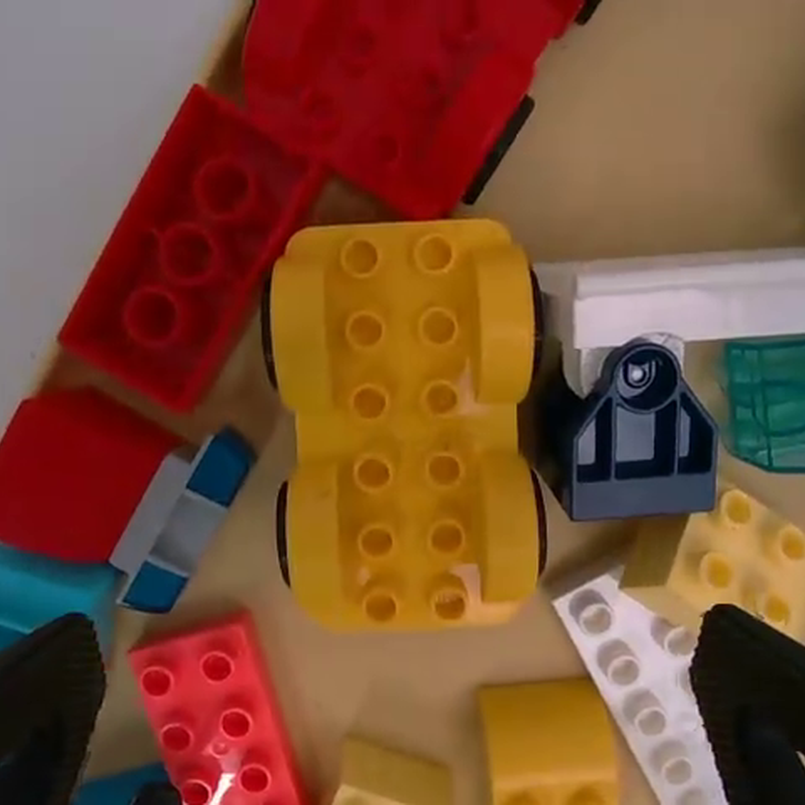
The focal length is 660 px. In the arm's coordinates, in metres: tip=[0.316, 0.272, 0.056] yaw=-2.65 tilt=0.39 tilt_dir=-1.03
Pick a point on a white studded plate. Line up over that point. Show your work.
White studded plate: pixel (634, 673)
Where the gripper would land: (404, 538)
Offset right in the picture ~ 0.062 m
Offset up in the picture ~ -0.043 m
Picture right, in the arm's axes = (cos(yaw), sin(yaw)) = (cos(-2.65), sin(-2.65)) = (-0.882, -0.472)
Picture up, in the arm's axes = (-sin(yaw), cos(yaw)) = (0.472, -0.882)
Move = offset right * picture right + offset up * picture up = 0.062 * (-0.882, -0.472) + (-0.043) * (0.472, -0.882) = (-0.075, 0.009) m
Goal = tip + move = (0.316, 0.272) + (-0.075, 0.009) = (0.241, 0.281) m
Distance to move = sqrt((-0.075)**2 + 0.009**2) = 0.076 m
Lined up before the move (within 0.02 m)? 0.076 >= 0.02, so no
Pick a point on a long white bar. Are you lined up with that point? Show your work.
Long white bar: pixel (735, 301)
Where the gripper would land: (404, 538)
Offset right in the picture ~ 0.067 m
Offset up in the picture ~ 0.054 m
Picture right, in the arm's axes = (cos(yaw), sin(yaw)) = (cos(-2.65), sin(-2.65)) = (-0.882, -0.472)
Picture up, in the arm's axes = (-sin(yaw), cos(yaw)) = (0.472, -0.882)
Move = offset right * picture right + offset up * picture up = 0.067 * (-0.882, -0.472) + 0.054 * (0.472, -0.882) = (-0.034, -0.079) m
Goal = tip + move = (0.316, 0.272) + (-0.034, -0.079) = (0.282, 0.193) m
Distance to move = sqrt((-0.034)**2 + (-0.079)**2) = 0.086 m
Lined up (within 0.02 m)? 0.086 >= 0.02, so no
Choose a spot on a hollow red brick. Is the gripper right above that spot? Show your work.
Hollow red brick: pixel (190, 252)
Where the gripper would land: (404, 538)
Offset right in the picture ~ -0.049 m
Offset up in the picture ~ 0.067 m
Picture right, in the arm's axes = (cos(yaw), sin(yaw)) = (cos(-2.65), sin(-2.65)) = (-0.882, -0.472)
Picture up, in the arm's axes = (-sin(yaw), cos(yaw)) = (0.472, -0.882)
Move = offset right * picture right + offset up * picture up = -0.049 * (-0.882, -0.472) + 0.067 * (0.472, -0.882) = (0.075, -0.036) m
Goal = tip + move = (0.316, 0.272) + (0.075, -0.036) = (0.391, 0.236) m
Distance to move = sqrt(0.075**2 + (-0.036)**2) = 0.083 m
Lined up (within 0.02 m)? 0.083 >= 0.02, so no
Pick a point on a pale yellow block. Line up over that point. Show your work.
Pale yellow block: pixel (735, 562)
Where the gripper would land: (404, 538)
Offset right in the picture ~ 0.078 m
Offset up in the picture ~ -0.007 m
Picture right, in the arm's axes = (cos(yaw), sin(yaw)) = (cos(-2.65), sin(-2.65)) = (-0.882, -0.472)
Picture up, in the arm's axes = (-sin(yaw), cos(yaw)) = (0.472, -0.882)
Move = offset right * picture right + offset up * picture up = 0.078 * (-0.882, -0.472) + (-0.007) * (0.472, -0.882) = (-0.072, -0.031) m
Goal = tip + move = (0.316, 0.272) + (-0.072, -0.031) = (0.244, 0.241) m
Distance to move = sqrt((-0.072)**2 + (-0.031)**2) = 0.078 m
Lined up before the move (within 0.02 m)? 0.078 >= 0.02, so no
